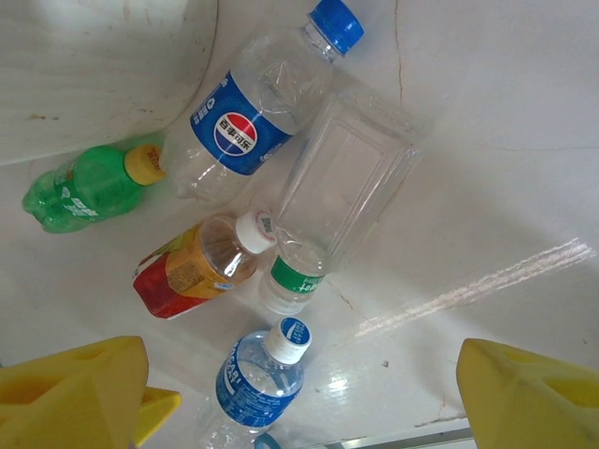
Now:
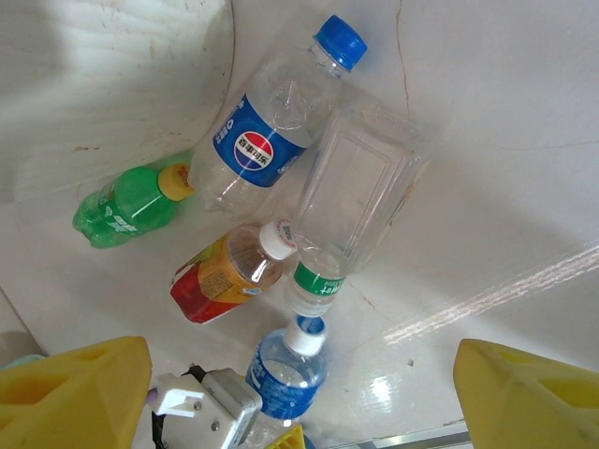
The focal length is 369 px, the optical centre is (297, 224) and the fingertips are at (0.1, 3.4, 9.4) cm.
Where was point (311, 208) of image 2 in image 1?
[295, 199]
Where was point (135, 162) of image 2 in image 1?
[99, 139]
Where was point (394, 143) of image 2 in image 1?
[392, 134]
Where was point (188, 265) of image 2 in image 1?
[155, 255]
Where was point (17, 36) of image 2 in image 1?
out of view
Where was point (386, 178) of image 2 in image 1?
[381, 171]
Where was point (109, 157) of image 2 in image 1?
[70, 131]
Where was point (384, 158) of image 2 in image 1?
[380, 150]
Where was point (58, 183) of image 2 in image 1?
[7, 156]
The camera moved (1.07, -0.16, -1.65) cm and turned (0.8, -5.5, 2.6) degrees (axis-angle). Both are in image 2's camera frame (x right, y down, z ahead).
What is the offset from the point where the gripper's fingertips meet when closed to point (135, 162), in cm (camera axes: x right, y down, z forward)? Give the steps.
Match in image 1: (99, 139)
Lens distortion: small
Without the rotation = (99, 139) rotated by (-0.8, 5.5, -2.6) degrees = (140, 156)
Shift in y = 156 − 162 = -6 px, too small to triangulate
Depth by eye ≈ 28.3 cm
Right of the camera ≈ -12.6 cm
Down from the camera ≈ -4.8 cm
From the fingertips = (right, down, depth) − fingertips = (-12.6, -4.8, 28.3) − (0.1, 3.4, 9.4) = (-12.7, -8.2, 18.9) cm
Would closing now pinch that exact spot? no
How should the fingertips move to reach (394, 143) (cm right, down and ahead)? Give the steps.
Match in image 1: (392, 134)
Lens distortion: small
Without the rotation = (392, 134) rotated by (-0.8, 5.5, -2.6) degrees = (426, 132)
Shift in x = 426 − 394 = 32 px
Pixels from centre = 426 − 297 = 129 px
Depth = (focal length × move right − pixels from centre × move ahead) ÷ shift = (369 × 1.07 − 129 × (-1.65)) ÷ 32 = (394.83 − (-212.85)) ÷ 32 = 607.68 ÷ 32 = 19.0 cm
Right of the camera = (x − centre x) × depth ÷ focal length = (394 − 297) × 19.0 ÷ 369 = 5.0 cm
Down from the camera = (y − centre y) × depth ÷ focal length = (143 − 224) × 19.0 ÷ 369 = -4.2 cm
From the fingertips = (right, down, depth) − fingertips = (5.0, -4.2, 19.0) − (0.1, 3.4, 9.4) = (4.9, -7.6, 9.6) cm
Would closing now pinch that exact spot? no
